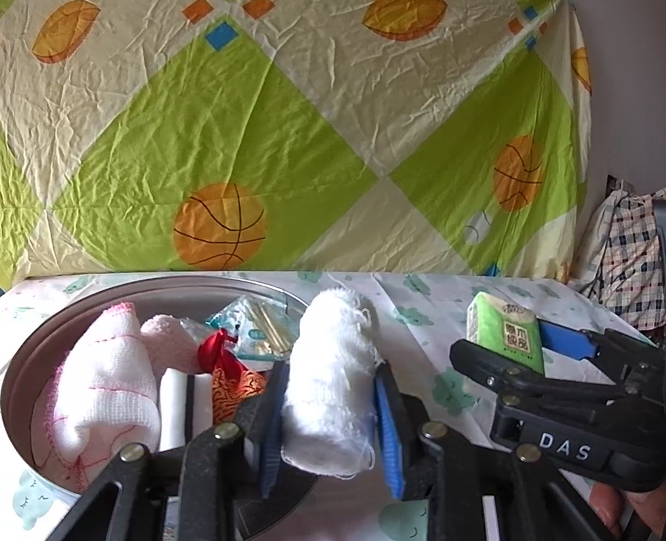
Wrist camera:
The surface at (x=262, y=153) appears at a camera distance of 16.6in.
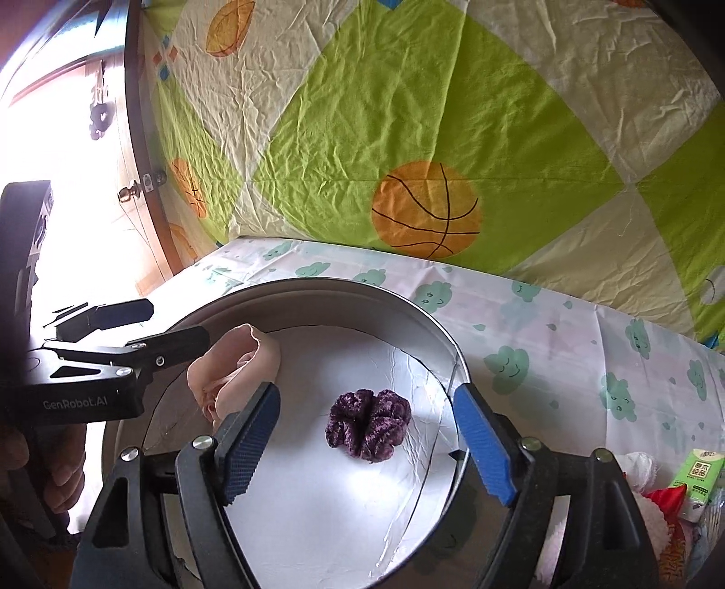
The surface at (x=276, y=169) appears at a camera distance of 15.1in.
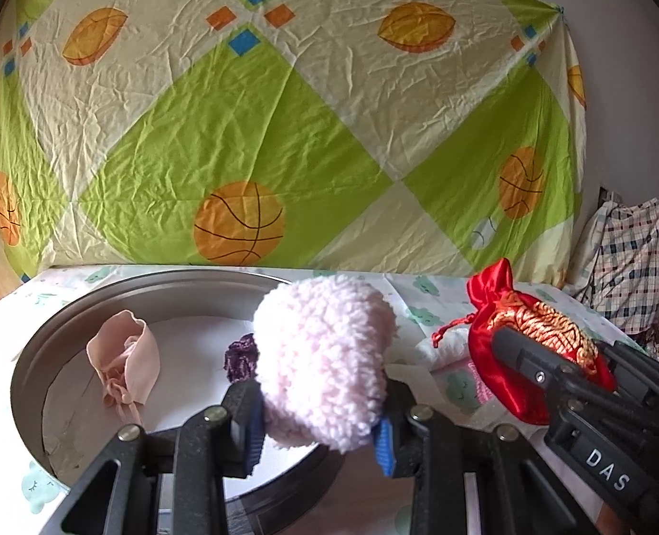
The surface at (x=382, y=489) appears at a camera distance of 5.7in.
